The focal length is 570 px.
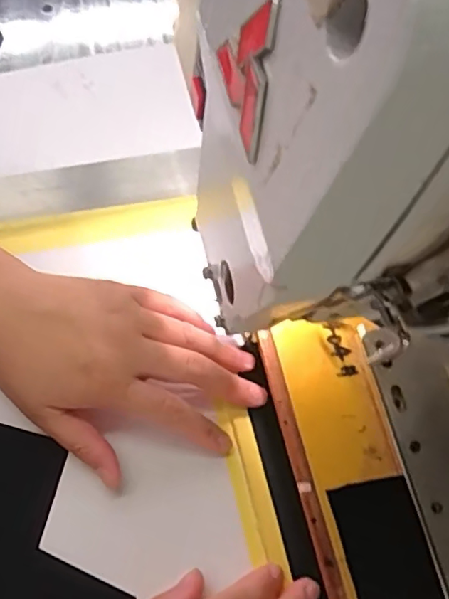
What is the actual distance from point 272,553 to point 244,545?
16mm

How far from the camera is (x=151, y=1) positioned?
0.454 metres

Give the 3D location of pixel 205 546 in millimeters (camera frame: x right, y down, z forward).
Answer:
(-11, 132, 292)

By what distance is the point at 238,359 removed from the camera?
0.334 m

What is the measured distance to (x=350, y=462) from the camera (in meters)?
0.304

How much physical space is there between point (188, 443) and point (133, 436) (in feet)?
0.104

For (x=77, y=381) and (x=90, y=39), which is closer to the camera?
(x=77, y=381)

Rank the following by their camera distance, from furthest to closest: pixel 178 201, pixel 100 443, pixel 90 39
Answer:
pixel 90 39 → pixel 178 201 → pixel 100 443

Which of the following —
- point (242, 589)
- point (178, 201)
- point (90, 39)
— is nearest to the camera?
point (242, 589)

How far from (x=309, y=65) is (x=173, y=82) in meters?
0.291

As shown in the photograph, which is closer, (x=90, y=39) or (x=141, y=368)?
(x=141, y=368)

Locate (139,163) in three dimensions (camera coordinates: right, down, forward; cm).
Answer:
(-5.9, -8.8, 38.5)

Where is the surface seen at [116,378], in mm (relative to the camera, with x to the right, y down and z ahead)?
(-57, 42, 288)

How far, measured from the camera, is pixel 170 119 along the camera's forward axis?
40.1cm

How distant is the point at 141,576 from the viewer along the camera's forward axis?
281mm

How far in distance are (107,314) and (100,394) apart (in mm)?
42

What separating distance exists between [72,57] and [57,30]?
0.030 meters

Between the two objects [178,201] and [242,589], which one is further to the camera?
[178,201]

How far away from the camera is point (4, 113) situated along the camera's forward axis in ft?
1.304

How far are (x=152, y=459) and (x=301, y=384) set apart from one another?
3.61 inches

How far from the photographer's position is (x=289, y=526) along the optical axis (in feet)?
1.015

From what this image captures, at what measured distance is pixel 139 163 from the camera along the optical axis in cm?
38.5

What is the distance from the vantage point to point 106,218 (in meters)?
0.370
